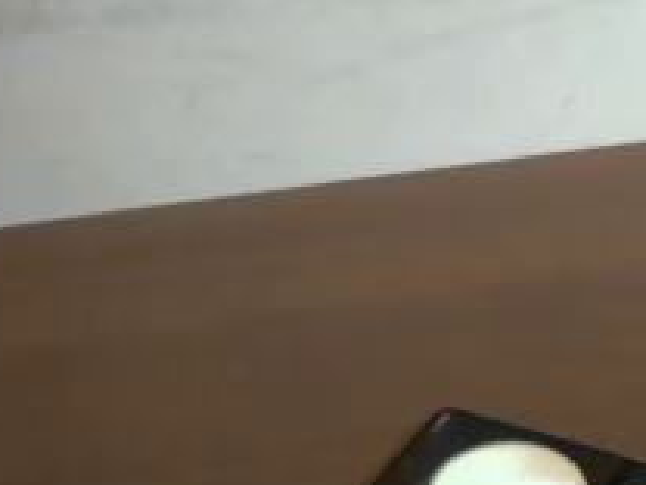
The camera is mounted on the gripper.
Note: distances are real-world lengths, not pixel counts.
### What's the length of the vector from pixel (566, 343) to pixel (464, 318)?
~5.4 centimeters

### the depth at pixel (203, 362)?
~47.5 centimeters

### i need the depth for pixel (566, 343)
~43.8 centimeters

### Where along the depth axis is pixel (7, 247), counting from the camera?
~62.4 centimeters

